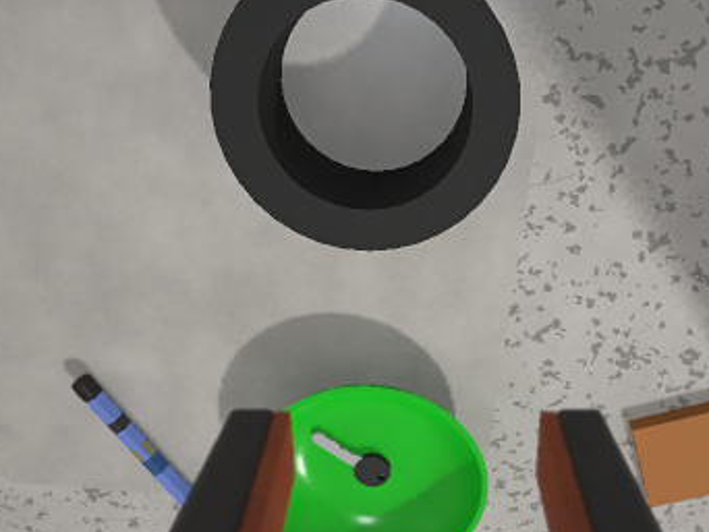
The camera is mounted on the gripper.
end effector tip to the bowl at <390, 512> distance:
31.3 centimetres
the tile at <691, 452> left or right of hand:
Right
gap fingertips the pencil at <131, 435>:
31.2 centimetres
